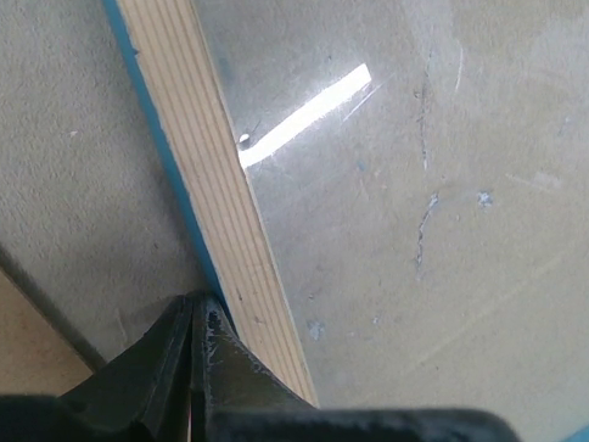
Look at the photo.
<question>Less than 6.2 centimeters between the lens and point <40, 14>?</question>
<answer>no</answer>
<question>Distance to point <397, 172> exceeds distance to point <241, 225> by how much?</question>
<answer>Point <397, 172> is farther from the camera than point <241, 225> by 3.2 centimeters.</answer>
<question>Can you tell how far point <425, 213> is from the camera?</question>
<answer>From where the picture was taken, point <425, 213> is about 17.5 centimeters away.</answer>
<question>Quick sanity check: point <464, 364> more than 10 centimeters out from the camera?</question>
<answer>yes</answer>
